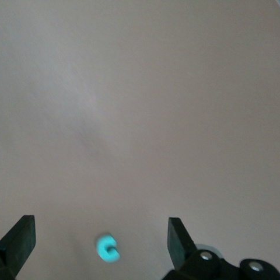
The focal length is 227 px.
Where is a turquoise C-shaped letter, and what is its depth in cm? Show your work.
Location: (107, 246)
Endpoints: (103, 235), (110, 262)
Apparent size = √((110 − 103)² + (262 − 235)²) = 28 px
Physical size ≈ 3.3 cm
Depth = focal length × physical size / apparent size = 227 × 3.3 / 28 = 26.8 cm
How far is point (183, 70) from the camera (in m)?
0.29
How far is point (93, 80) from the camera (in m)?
0.28
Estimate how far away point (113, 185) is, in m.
0.27
